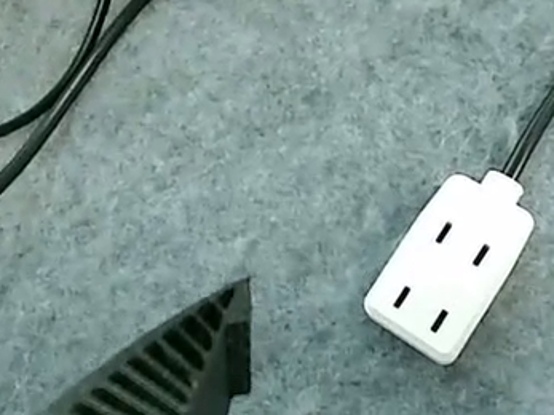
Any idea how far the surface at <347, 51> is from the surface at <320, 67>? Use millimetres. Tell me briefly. Around 10 mm, point to point.
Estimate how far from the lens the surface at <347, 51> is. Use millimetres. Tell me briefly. It's roughly 240 mm from the lens.
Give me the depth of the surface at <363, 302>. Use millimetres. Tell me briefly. Estimated at 224 mm.
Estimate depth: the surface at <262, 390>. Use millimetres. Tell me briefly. 226 mm.
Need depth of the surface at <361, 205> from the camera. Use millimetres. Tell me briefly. Roughly 229 mm from the viewpoint.
